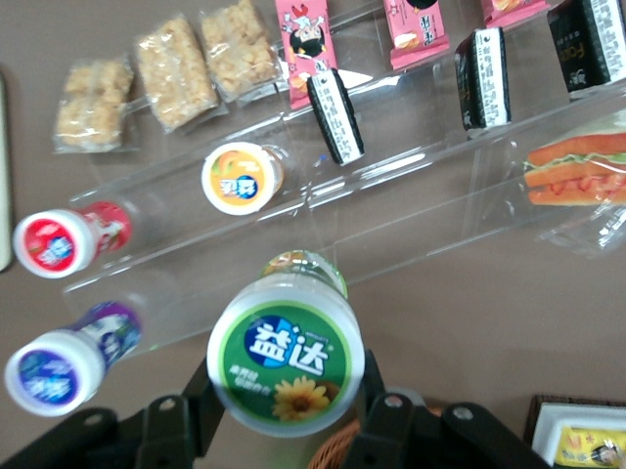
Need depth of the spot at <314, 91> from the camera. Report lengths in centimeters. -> 29.7 cm.
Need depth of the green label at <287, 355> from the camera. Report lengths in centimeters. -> 12.6 cm.
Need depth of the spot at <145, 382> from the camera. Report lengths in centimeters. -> 51.3 cm.
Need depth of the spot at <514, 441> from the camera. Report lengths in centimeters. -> 8.9 cm.
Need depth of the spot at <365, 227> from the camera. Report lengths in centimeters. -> 45.9 cm.
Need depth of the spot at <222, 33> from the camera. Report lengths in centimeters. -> 39.2 cm.
